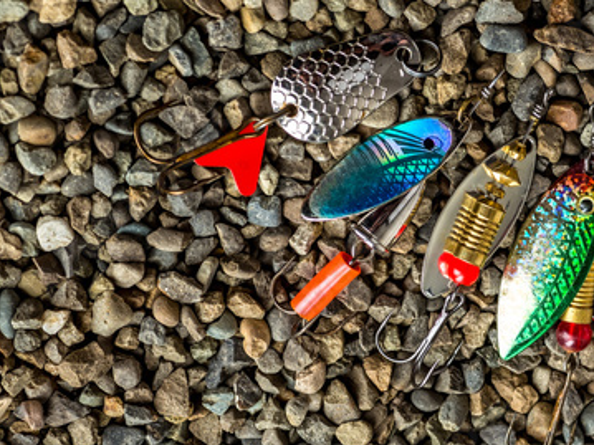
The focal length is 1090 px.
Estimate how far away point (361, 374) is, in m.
0.230
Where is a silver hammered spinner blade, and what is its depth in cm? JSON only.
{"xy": [343, 83], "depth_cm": 21.5}
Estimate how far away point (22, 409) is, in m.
0.223
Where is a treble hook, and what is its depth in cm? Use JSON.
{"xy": [199, 149], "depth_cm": 21.1}
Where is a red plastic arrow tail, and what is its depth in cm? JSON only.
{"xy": [240, 159], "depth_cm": 21.7}
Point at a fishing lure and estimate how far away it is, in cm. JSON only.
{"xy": [555, 275], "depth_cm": 22.0}
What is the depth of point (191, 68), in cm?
21.6
